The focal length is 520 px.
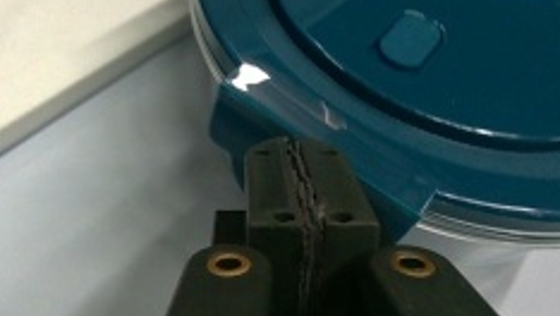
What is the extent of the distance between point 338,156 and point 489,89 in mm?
57

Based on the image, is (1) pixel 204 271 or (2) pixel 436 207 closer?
(1) pixel 204 271

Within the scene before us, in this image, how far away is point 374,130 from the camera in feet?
0.327

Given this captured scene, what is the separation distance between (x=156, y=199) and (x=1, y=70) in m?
0.068

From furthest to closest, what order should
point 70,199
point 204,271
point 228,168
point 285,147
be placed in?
point 228,168
point 70,199
point 285,147
point 204,271

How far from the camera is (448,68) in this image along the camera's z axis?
0.426 feet

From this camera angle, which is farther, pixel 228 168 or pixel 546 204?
pixel 228 168

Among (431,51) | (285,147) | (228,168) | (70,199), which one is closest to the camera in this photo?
(285,147)

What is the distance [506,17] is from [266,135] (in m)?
0.088

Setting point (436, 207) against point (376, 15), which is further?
point (376, 15)

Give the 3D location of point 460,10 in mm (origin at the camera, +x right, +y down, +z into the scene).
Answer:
(49, -40, 146)

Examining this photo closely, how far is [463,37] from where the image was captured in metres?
0.139

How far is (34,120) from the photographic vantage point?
0.164 m

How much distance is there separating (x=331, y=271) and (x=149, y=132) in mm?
122

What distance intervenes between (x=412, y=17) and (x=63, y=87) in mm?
112

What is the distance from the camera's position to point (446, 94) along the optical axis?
124mm

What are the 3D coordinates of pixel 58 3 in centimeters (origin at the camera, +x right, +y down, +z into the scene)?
(-8.5, -5.9, 19.3)

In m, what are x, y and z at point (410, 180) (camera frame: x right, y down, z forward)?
(0.023, 0.004, 0.093)

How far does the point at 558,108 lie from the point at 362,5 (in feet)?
0.177

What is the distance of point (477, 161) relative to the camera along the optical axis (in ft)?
0.380

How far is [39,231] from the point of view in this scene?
0.150 m

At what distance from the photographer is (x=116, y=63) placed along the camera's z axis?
18.4cm

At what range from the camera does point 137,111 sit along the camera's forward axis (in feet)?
0.613
